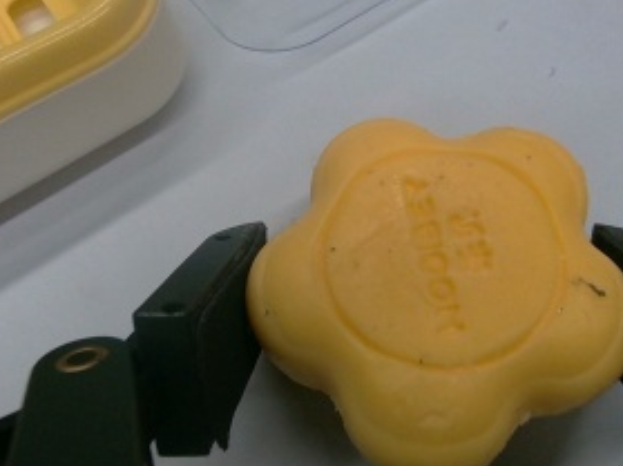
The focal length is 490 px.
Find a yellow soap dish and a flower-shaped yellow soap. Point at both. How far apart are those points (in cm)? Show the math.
Yellow soap dish: pixel (45, 54), depth ≈ 9.8 cm
Flower-shaped yellow soap: pixel (443, 306), depth ≈ 6.4 cm
Difference in the image plane ≈ 8.9 cm
Depth difference = 9.8 − 6.4 = 3.4 cm
Straight-line distance = √(difference in the image plane² + depth difference²) = √(8.9² + 3.4²) = 9.5 cm
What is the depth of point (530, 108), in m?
0.130
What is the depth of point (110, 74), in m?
0.108
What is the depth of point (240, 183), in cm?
12.4
